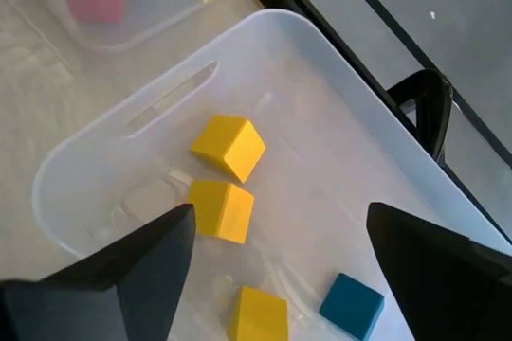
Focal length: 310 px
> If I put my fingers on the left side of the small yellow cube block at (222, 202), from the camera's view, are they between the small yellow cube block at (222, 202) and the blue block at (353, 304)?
No
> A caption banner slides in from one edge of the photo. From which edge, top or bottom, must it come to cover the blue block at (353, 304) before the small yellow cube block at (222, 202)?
Bottom
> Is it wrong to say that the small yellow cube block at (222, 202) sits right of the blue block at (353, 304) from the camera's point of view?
Yes
